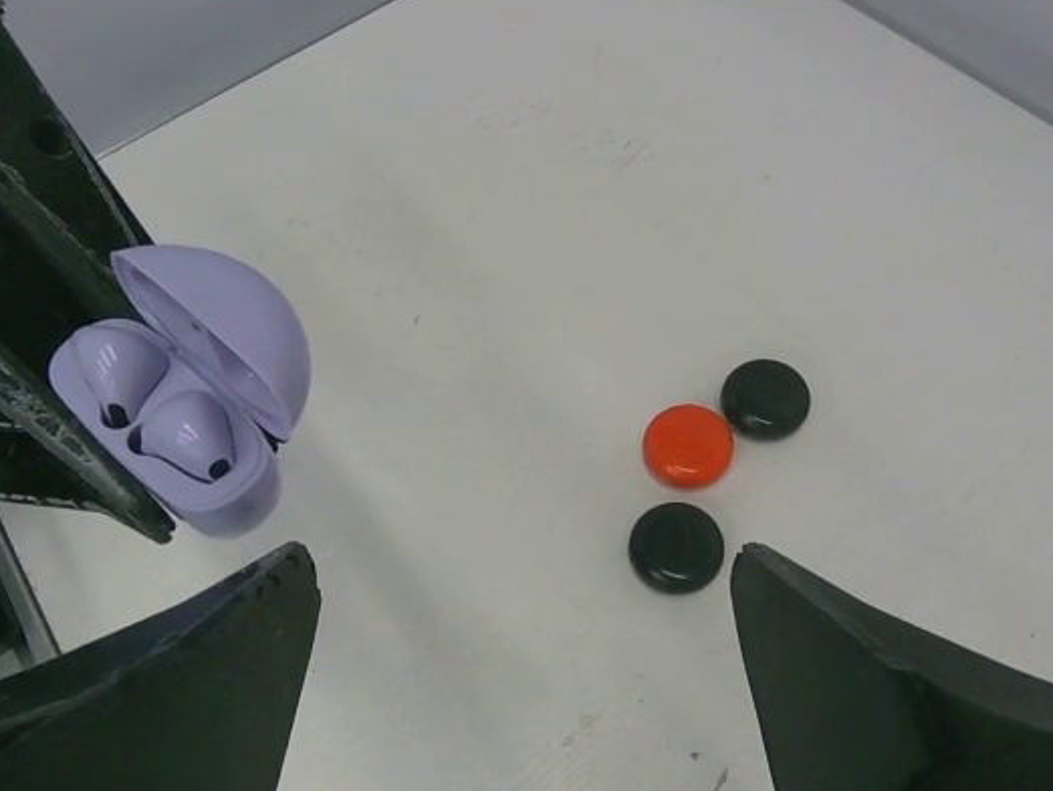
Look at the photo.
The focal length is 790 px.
further back: the counter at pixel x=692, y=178 or the red round case	counter
breadth of the red round case (centimeters)	5.0
camera-to-lilac earbuds distance (centimeters)	13.8
